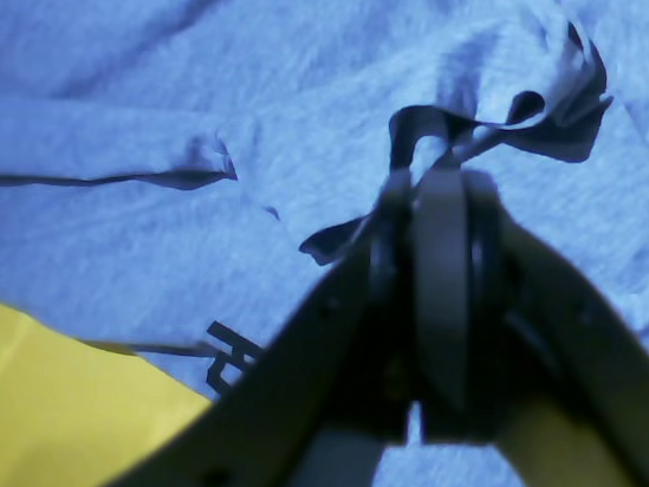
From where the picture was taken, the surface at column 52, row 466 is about 32.3 cm away.
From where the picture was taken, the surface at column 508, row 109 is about 24.8 cm away.
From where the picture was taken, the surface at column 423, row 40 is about 28.9 cm away.
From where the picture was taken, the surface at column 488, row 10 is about 27.9 cm away.
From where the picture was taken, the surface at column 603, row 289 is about 21.6 cm away.
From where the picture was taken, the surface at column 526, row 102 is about 24.8 cm away.
